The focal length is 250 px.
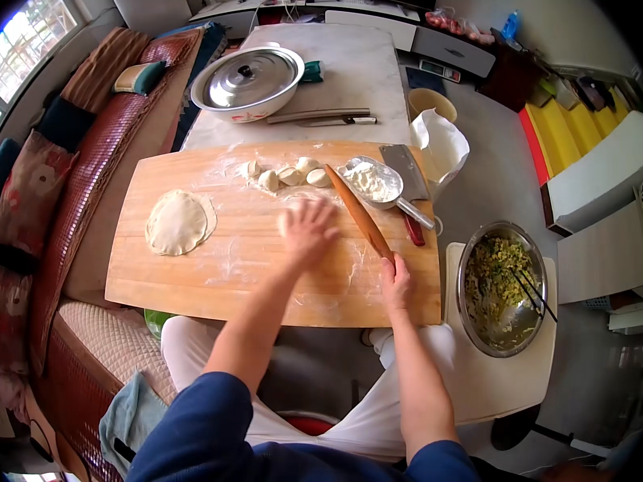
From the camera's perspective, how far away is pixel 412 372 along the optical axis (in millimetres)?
369

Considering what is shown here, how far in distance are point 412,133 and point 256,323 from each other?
0.717 meters

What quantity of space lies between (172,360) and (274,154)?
0.596 meters

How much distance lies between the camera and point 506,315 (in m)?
0.540

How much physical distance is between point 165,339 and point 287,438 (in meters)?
0.351

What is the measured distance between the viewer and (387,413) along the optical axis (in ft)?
1.326

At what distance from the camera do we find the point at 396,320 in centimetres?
46.1

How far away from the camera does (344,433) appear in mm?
408

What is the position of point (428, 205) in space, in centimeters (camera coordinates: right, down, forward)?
(27.5, -9.3, 59.3)

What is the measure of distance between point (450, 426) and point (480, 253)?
1.464 ft

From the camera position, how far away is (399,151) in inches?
25.64

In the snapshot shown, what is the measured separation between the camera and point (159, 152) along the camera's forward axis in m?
0.964

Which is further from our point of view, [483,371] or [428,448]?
[483,371]

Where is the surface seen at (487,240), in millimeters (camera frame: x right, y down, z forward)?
(437, -6, 543)

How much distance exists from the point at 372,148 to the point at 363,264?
0.332m

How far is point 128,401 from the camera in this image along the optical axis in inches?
17.50

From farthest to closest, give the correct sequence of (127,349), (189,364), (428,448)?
(127,349)
(189,364)
(428,448)

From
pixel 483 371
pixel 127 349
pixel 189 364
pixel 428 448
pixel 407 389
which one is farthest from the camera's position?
pixel 127 349

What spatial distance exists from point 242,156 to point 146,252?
392 mm

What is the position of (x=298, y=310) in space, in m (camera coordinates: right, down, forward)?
(-0.051, 0.154, 0.532)

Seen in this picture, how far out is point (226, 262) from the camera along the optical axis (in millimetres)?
556

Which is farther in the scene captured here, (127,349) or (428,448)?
(127,349)

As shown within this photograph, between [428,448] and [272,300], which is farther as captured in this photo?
[272,300]
